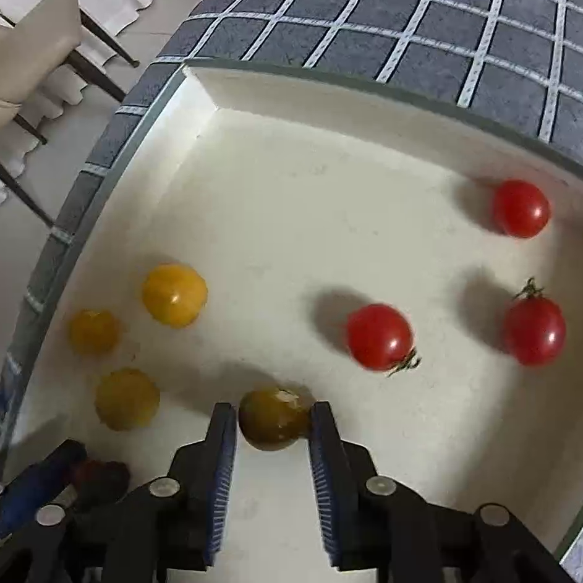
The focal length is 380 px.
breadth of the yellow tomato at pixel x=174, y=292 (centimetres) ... 2.4
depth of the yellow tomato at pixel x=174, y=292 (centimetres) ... 13.8
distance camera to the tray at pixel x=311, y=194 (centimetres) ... 14.5
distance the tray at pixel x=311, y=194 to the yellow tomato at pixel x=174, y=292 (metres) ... 0.066
